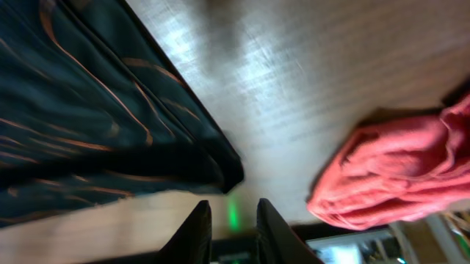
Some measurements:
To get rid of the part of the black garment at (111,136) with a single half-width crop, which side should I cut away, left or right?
Left

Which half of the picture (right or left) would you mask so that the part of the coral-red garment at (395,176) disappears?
Right

